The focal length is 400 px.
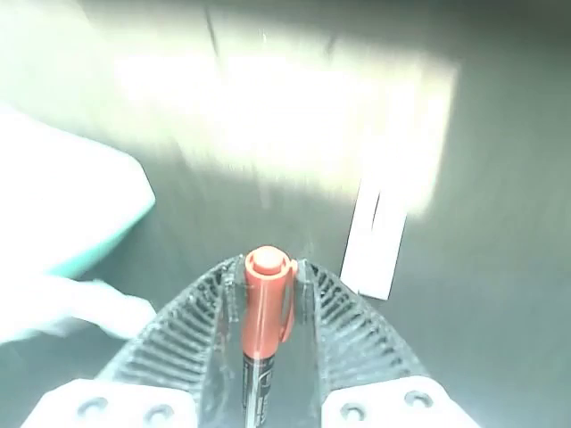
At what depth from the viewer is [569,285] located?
0.960ft

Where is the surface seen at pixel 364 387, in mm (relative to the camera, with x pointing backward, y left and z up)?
(-82, -17, -36)

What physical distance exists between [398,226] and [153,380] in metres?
0.235

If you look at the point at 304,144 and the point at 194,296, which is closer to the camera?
the point at 194,296

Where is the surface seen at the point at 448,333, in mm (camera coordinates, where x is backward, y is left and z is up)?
(-281, -116, -87)

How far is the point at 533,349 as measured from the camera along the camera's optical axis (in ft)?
0.931

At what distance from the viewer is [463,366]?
10.96 inches

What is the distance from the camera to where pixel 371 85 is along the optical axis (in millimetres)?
303

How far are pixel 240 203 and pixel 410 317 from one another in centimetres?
14.2

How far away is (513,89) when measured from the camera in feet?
1.018

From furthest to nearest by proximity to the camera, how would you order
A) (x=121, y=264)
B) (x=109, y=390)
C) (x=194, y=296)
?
1. (x=121, y=264)
2. (x=194, y=296)
3. (x=109, y=390)

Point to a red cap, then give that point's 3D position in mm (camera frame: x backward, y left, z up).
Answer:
[266, 304], at (-134, 5, -32)

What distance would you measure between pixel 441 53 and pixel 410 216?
128mm

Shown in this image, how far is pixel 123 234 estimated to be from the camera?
26.9cm

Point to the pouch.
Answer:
(71, 223)

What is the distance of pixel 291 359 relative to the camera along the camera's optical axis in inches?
10.38

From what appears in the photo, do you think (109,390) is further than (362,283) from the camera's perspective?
No

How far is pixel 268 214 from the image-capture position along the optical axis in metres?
0.285

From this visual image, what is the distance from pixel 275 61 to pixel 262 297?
8.46 inches
